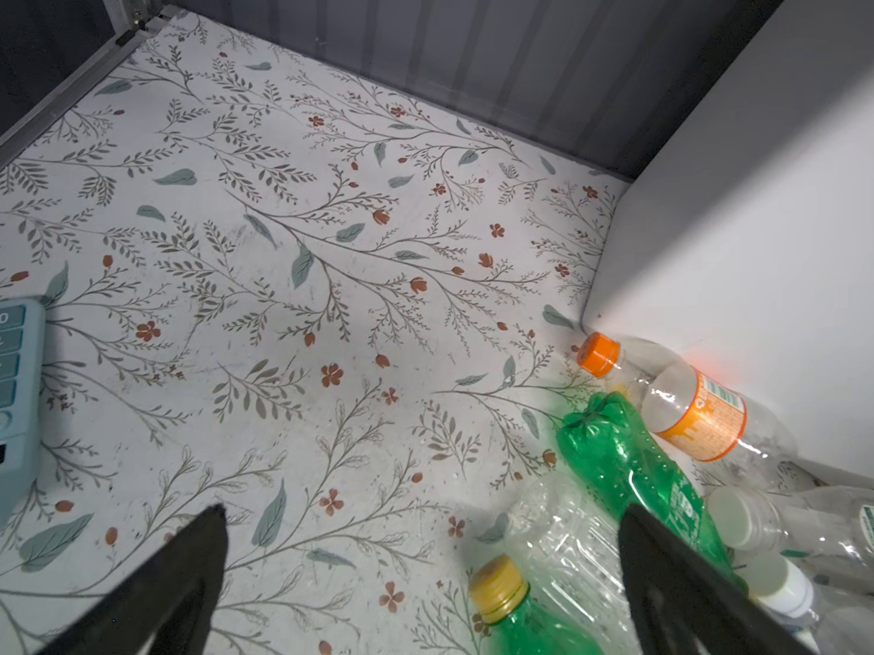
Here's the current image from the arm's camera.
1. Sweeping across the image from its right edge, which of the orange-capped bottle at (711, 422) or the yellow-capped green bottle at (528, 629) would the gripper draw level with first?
the orange-capped bottle
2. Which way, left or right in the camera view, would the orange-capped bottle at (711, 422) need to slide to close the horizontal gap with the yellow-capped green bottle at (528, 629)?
left
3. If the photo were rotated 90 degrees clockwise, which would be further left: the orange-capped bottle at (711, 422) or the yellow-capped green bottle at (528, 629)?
the yellow-capped green bottle
